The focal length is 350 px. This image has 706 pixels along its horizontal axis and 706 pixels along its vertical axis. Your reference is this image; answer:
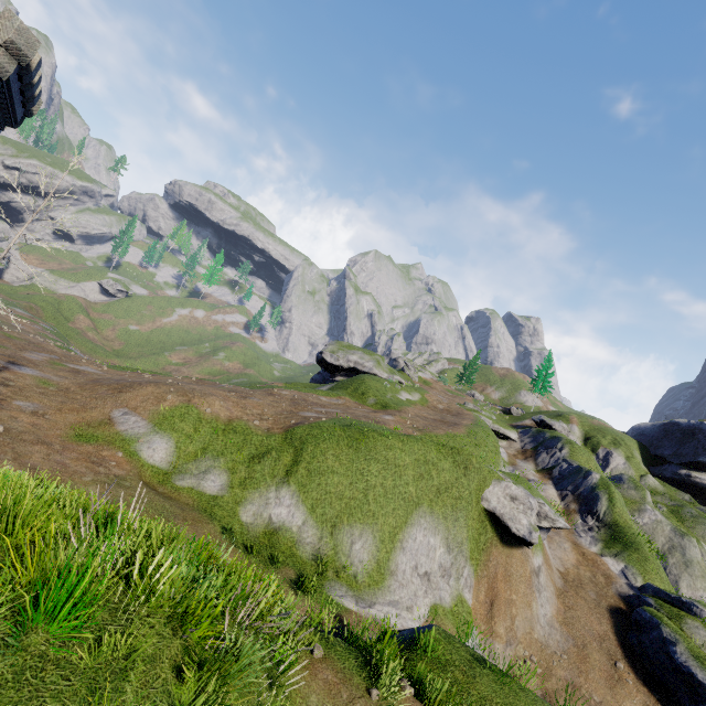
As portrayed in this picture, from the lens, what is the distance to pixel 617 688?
15586 millimetres

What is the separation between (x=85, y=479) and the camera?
12.5m

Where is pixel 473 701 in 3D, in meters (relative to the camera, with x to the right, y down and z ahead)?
(2.63, 7.59, 7.70)

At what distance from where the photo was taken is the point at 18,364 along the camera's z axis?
18.7m

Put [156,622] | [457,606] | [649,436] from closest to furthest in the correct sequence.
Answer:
1. [156,622]
2. [457,606]
3. [649,436]

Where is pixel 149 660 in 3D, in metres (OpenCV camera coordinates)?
(-2.57, 3.89, 4.46)

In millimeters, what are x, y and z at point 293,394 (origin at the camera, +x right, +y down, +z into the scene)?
(-4799, 3364, 28703)

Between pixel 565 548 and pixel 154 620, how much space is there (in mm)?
26351

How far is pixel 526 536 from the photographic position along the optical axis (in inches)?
701

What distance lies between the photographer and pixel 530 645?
16.4m

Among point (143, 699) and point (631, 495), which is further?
point (631, 495)

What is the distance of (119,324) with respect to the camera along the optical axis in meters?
78.1

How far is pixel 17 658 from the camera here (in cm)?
381

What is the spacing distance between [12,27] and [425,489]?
111ft

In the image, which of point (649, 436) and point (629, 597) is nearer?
point (629, 597)

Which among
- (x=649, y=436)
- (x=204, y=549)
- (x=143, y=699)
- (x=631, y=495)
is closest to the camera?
(x=143, y=699)

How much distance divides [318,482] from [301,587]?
4.88 metres

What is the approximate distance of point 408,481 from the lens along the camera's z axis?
1866 centimetres

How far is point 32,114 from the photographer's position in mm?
27953

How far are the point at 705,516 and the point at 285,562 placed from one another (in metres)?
44.4

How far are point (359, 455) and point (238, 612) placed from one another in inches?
522

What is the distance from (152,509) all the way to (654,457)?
59.3 m

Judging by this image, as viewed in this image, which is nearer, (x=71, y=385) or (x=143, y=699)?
(x=143, y=699)
